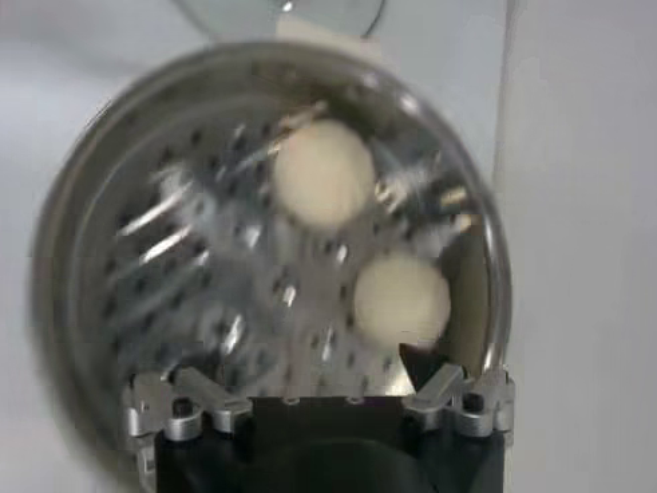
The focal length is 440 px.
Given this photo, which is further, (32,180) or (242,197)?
(32,180)

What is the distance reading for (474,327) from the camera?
32.2 centimetres

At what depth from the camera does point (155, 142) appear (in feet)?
1.016

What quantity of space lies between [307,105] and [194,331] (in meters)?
0.188

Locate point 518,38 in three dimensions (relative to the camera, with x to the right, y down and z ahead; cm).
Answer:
(25.3, -27.8, 61.3)

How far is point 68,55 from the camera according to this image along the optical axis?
0.436 metres

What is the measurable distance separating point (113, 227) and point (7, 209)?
0.628ft

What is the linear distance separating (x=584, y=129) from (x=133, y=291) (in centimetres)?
52.8

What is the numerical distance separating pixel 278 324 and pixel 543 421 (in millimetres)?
383

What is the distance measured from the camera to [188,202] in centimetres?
31.6

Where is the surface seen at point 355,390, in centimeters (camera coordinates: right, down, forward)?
(2.0, 11.2, 34.3)

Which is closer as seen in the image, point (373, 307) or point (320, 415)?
point (320, 415)

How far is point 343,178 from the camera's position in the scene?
0.312m

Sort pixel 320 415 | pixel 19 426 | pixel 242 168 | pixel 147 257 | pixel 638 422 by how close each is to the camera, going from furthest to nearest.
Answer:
pixel 638 422, pixel 19 426, pixel 242 168, pixel 147 257, pixel 320 415

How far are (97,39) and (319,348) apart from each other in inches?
15.55

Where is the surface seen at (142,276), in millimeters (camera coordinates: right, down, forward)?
(-130, 21, 298)

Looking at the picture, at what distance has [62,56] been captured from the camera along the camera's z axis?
43.3 cm

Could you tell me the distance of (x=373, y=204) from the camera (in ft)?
1.203

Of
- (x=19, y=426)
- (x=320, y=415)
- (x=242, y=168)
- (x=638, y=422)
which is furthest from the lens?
(x=638, y=422)

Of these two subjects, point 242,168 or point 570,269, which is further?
point 570,269

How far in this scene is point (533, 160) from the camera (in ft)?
1.832

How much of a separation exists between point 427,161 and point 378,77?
73 millimetres

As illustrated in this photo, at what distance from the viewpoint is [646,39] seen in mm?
551
